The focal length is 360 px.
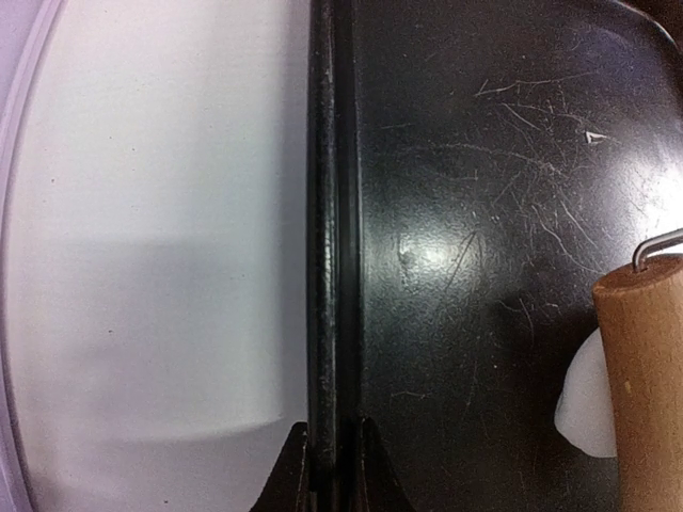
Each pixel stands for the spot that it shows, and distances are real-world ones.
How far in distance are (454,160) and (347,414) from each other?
0.08 meters

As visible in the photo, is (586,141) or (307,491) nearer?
(307,491)

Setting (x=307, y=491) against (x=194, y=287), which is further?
(x=194, y=287)

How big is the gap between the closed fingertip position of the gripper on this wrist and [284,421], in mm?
14

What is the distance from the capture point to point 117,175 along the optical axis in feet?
0.33

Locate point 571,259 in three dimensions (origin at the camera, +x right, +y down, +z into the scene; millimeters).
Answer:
(82, 3, 105)

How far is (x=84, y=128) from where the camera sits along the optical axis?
0.10m

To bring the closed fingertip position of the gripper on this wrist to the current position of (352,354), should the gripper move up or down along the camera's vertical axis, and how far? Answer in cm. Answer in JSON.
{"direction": "up", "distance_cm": 2.4}

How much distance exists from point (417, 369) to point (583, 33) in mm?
161

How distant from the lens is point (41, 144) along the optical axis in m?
0.10

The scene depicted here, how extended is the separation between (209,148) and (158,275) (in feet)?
0.13

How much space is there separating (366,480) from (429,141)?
95 mm

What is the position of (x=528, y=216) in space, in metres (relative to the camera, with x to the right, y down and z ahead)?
(0.064, -0.011, 0.105)

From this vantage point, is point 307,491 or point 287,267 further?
point 287,267

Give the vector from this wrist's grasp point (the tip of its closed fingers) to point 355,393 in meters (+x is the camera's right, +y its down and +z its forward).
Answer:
(0.007, -0.012, 0.004)

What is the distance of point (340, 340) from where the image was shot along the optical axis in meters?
0.10

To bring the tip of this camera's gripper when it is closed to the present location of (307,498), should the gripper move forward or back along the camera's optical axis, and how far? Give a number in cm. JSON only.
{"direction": "back", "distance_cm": 3.2}

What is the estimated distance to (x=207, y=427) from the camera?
9.4 cm

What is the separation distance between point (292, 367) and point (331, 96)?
7.7cm

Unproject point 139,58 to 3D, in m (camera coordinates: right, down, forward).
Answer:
(-0.068, -0.068, 0.104)

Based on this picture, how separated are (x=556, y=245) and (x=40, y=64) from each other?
207 mm

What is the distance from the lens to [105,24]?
104mm

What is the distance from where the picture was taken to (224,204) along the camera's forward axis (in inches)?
3.96

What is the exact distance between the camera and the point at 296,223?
10.1 cm

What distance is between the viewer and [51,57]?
102 millimetres
